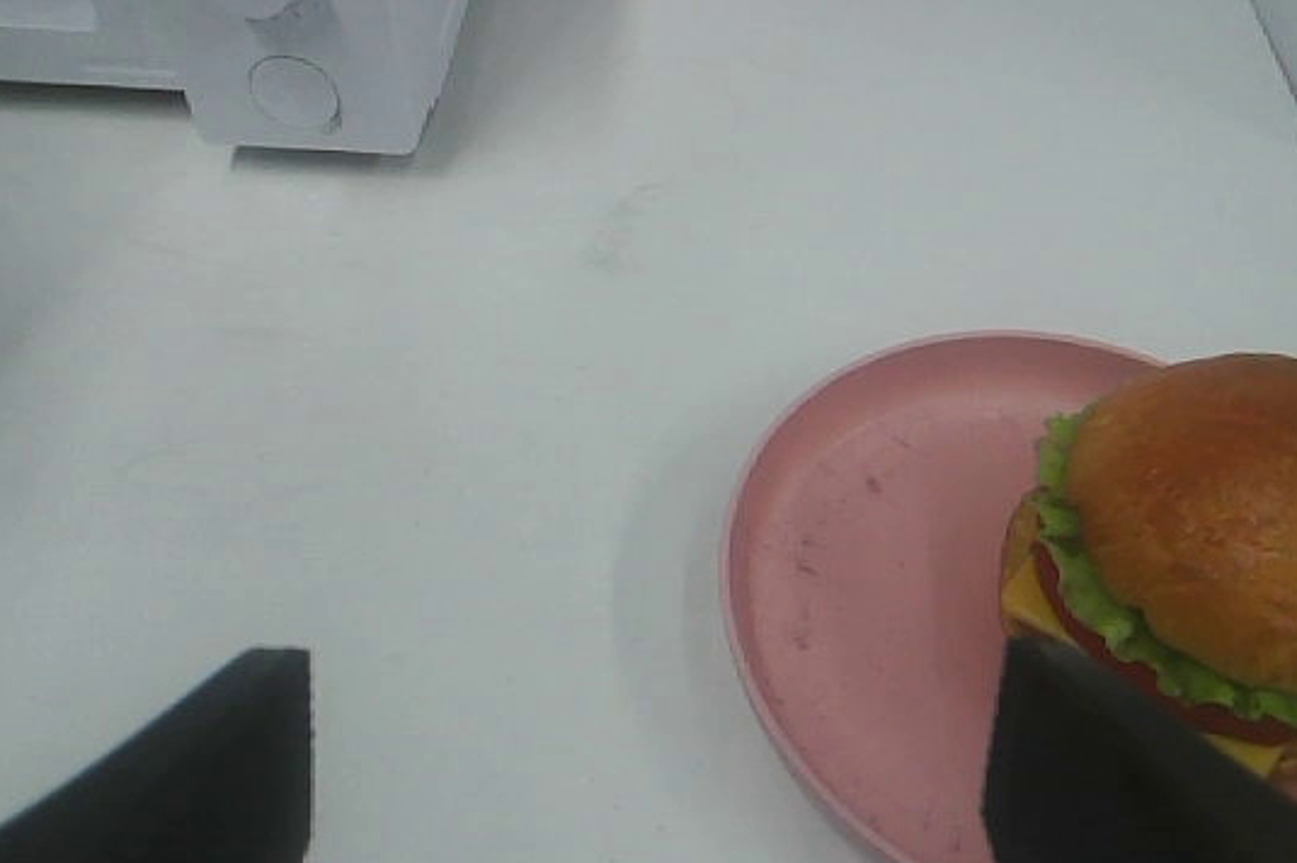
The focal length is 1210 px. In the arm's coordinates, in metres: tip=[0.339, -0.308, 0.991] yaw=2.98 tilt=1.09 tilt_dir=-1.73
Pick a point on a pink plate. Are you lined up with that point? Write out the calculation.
Pink plate: pixel (871, 585)
Spot straight below the gripper: below the image
Offset right in the image ≈ 0.077 m
Offset up in the image ≈ 0.163 m
Image right, in the arm's axes = (cos(yaw), sin(yaw)) = (cos(2.98), sin(2.98)) = (-0.987, 0.161)
Image up, in the arm's axes = (-sin(yaw), cos(yaw)) = (-0.161, -0.987)
Move = offset right × image right + offset up × image up = 0.077 × (-0.987, 0.161) + 0.163 × (-0.161, -0.987) = (-0.102, -0.148) m
Target = tip + move = (0.339, -0.308) + (-0.102, -0.148) = (0.237, -0.456) m
Length of the move = √((-0.102)² + (-0.148)²) = 0.180 m
Lined up (within 0.02 m)? 0.180 ≥ 0.02, so no
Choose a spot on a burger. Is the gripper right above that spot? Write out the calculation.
Burger: pixel (1227, 570)
Spot straight below the gripper: below the image
Offset right in the image ≈ 0.147 m
Offset up in the image ≈ 0.115 m
Image right, in the arm's axes = (cos(yaw), sin(yaw)) = (cos(2.98), sin(2.98)) = (-0.987, 0.161)
Image up, in the arm's axes = (-sin(yaw), cos(yaw)) = (-0.161, -0.987)
Move = offset right × image right + offset up × image up = 0.147 × (-0.987, 0.161) + 0.115 × (-0.161, -0.987) = (-0.164, -0.090) m
Target = tip + move = (0.339, -0.308) + (-0.164, -0.090) = (0.175, -0.398) m
Length of the move = √((-0.164)² + (-0.090)²) = 0.187 m
Lined up (within 0.02 m)? 0.187 ≥ 0.02, so no
